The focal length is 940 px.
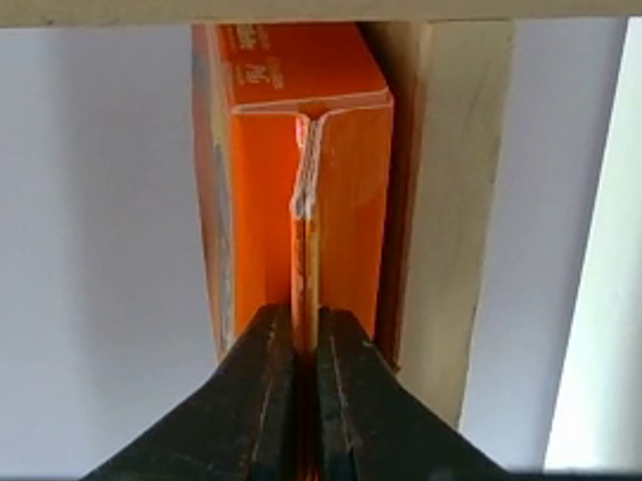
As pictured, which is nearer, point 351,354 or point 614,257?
point 351,354

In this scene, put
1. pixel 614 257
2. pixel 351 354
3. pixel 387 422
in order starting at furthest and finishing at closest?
pixel 614 257
pixel 351 354
pixel 387 422

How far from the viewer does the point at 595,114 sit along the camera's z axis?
0.508 m

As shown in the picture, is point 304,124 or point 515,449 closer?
point 304,124

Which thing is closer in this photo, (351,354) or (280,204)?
(351,354)

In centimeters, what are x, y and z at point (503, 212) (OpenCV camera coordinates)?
(10.3, -1.6, 53.0)

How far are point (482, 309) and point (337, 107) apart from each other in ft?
1.444

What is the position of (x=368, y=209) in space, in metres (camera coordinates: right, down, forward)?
(0.007, -0.005, 0.146)

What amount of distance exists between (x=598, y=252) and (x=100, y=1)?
46.0 centimetres

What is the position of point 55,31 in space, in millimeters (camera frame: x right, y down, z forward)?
(-126, -99, 439)

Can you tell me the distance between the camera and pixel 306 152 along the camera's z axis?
0.136 metres

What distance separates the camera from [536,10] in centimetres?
13.2

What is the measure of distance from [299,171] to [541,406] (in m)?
0.511

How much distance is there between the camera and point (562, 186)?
0.527m

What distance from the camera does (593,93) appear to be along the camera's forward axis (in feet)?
1.646

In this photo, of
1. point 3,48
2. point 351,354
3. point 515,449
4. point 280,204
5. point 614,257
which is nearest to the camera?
point 351,354

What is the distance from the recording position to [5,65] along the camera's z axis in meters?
0.442

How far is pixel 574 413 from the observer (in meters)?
0.583

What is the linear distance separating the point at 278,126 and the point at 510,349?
0.471m

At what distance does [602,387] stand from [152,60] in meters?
0.314

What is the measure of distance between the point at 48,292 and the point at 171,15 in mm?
412

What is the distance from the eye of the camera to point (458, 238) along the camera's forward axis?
0.496 feet

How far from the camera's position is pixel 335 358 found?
11.8 cm
